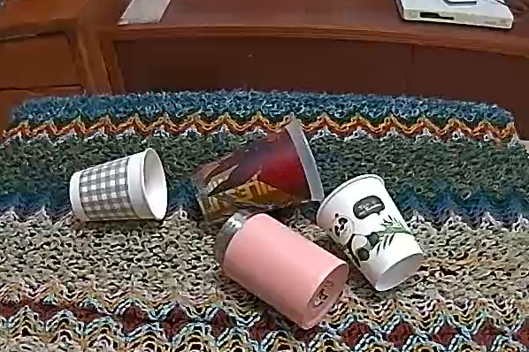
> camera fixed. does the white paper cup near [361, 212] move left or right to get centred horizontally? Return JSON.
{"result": "left"}
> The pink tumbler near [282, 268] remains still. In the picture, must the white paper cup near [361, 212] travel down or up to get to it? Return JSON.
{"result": "down"}
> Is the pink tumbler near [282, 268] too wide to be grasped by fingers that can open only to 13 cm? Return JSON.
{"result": false}
